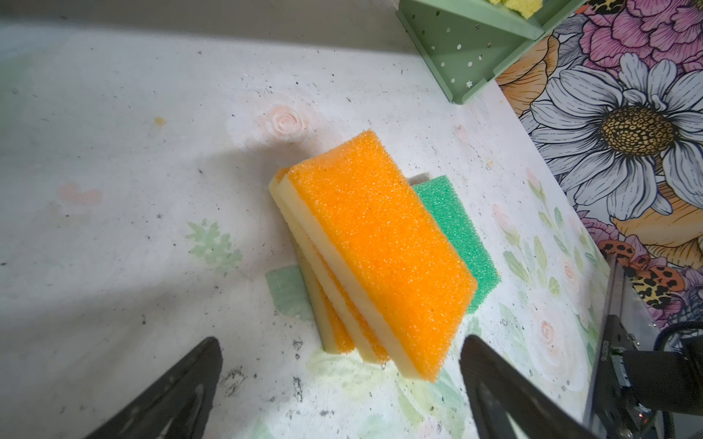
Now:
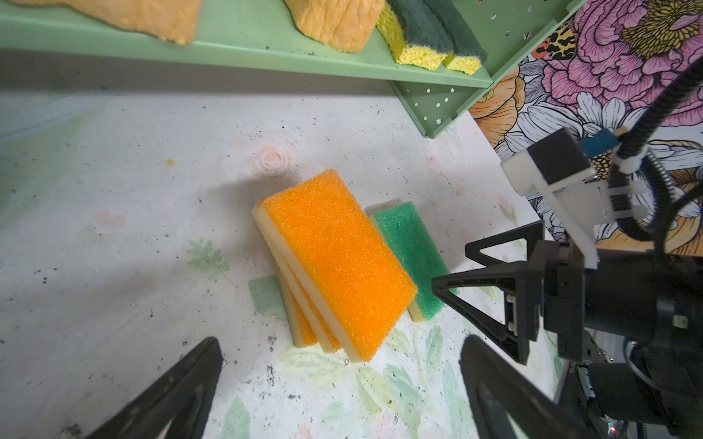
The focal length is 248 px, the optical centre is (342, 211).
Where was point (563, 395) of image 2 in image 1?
[597, 385]
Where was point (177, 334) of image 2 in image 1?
[179, 345]
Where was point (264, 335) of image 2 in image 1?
[288, 340]
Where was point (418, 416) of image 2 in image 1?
[462, 422]
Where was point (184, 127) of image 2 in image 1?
[175, 76]
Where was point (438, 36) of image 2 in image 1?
out of view
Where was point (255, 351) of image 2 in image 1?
[278, 360]
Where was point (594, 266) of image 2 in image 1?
moved
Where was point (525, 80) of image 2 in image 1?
[560, 40]
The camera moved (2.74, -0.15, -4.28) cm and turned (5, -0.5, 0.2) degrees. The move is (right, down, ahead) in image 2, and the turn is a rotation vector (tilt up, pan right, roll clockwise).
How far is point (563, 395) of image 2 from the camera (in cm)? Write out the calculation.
In image 1: (597, 385)
Lens distortion: small, but non-square pixels can throw off triangulation
Estimated depth ≈ 32.9 cm
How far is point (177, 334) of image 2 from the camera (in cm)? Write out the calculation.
In image 1: (179, 345)
Lens distortion: small, but non-square pixels can throw off triangulation
Estimated depth ≈ 16.1 cm
